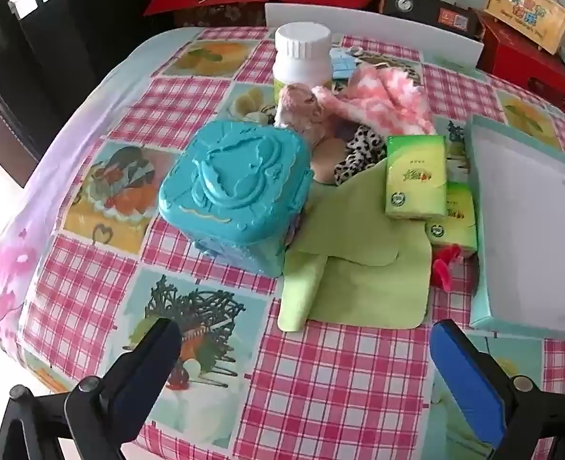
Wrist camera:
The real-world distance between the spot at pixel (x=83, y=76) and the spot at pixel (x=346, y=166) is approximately 29.5 in.
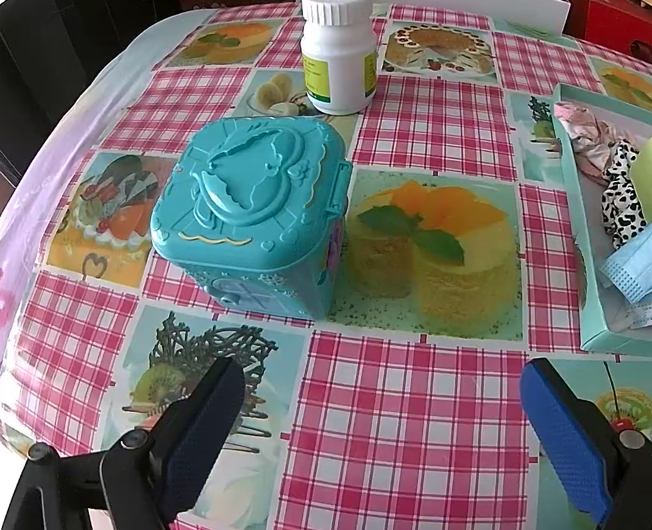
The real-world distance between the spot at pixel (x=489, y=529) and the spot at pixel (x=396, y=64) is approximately 14.9 in.
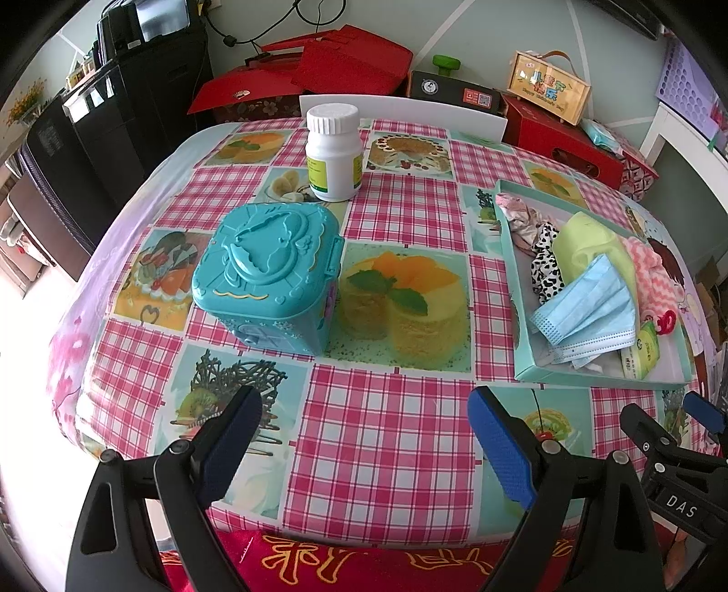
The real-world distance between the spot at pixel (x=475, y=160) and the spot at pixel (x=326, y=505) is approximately 17.5 in.
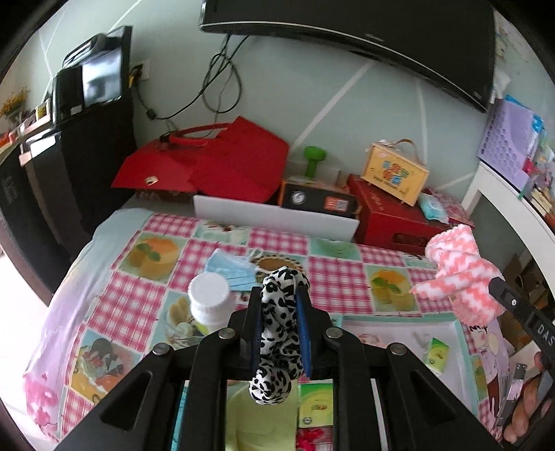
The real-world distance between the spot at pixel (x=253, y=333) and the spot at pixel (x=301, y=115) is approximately 27.5 in.
